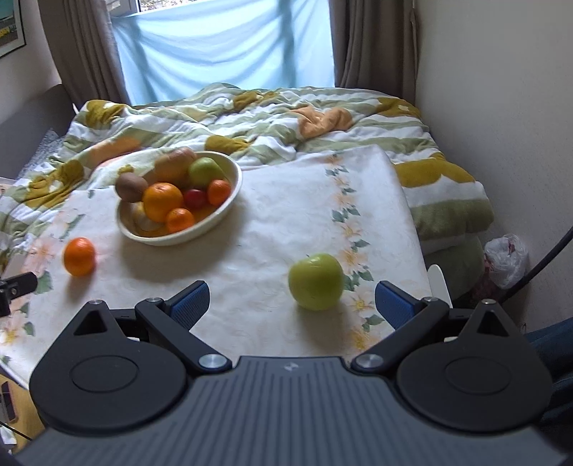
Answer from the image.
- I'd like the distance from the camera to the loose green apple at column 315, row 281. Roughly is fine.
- 22 cm
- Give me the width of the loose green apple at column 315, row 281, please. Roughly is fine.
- 5 cm
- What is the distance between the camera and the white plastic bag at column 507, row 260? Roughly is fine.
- 52 cm
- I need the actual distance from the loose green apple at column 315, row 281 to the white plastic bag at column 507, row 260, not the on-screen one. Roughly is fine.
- 63 cm
